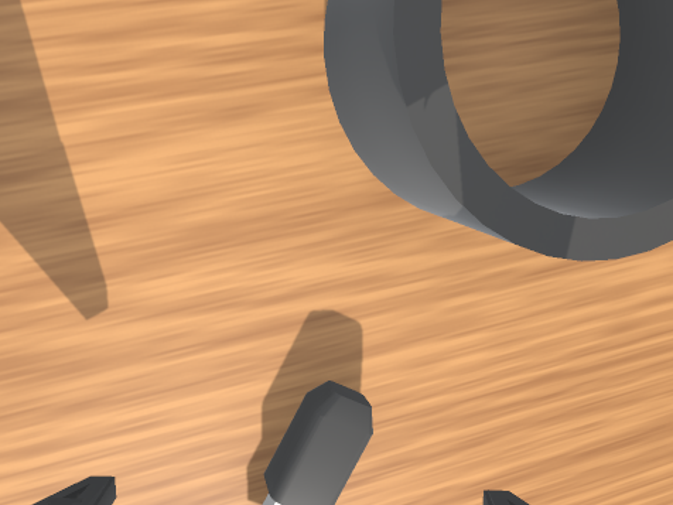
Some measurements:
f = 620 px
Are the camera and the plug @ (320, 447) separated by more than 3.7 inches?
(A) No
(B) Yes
(B) Yes
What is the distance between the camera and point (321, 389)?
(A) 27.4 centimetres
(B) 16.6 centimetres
(B) 16.6 centimetres
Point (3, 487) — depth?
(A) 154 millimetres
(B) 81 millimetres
(A) 154 millimetres
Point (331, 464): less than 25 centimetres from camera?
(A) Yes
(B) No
(A) Yes
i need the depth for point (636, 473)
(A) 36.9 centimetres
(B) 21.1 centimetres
(B) 21.1 centimetres
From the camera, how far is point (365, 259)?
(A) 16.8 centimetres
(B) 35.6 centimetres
(A) 16.8 centimetres
